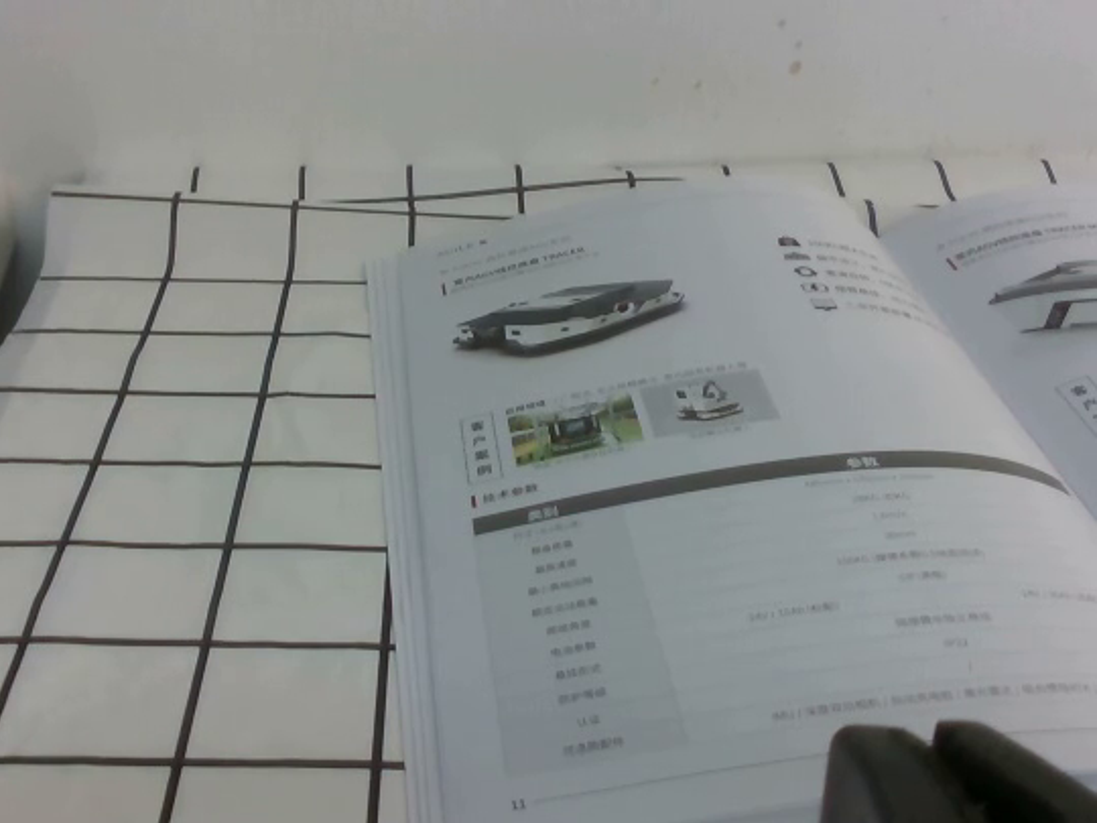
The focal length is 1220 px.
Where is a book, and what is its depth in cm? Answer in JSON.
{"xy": [693, 529], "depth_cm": 36.7}
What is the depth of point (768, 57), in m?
0.56
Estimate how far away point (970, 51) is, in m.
0.56
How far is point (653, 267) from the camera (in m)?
0.49
